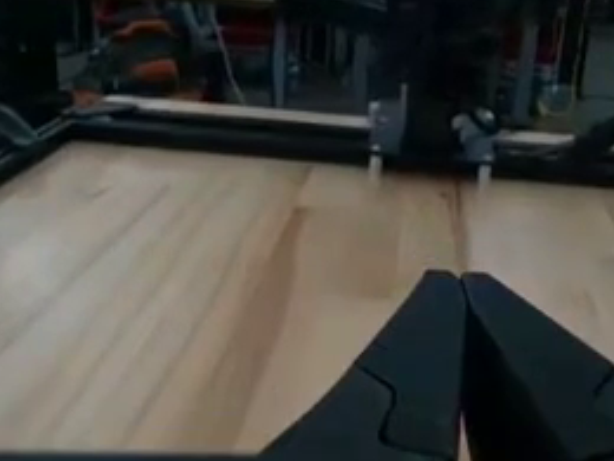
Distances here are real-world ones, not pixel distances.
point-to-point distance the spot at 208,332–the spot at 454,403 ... 41 cm.
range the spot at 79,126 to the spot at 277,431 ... 51 cm.
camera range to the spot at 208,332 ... 47 cm.
